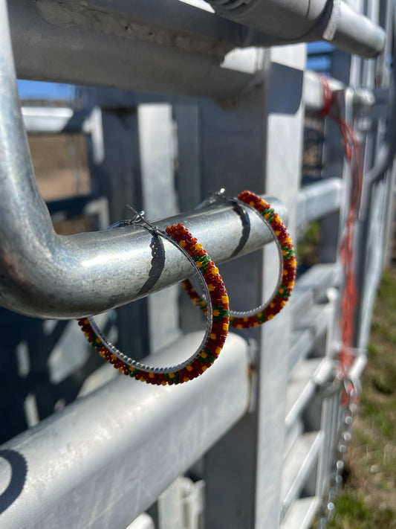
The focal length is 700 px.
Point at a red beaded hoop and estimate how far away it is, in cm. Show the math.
Pixel: (212, 328)
Edge pixels: (145, 380), (206, 252)
Size in pixels = √((206 − 145)² + (380 − 252)²) = 142 px
Real size ≈ 5.0 cm
Depth = focal length × real size ÷ size in pixels = 700 × 5.0 ÷ 142 = 24.6 cm
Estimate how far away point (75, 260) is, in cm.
22.8
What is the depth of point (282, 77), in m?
0.34
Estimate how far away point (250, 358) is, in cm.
36.8
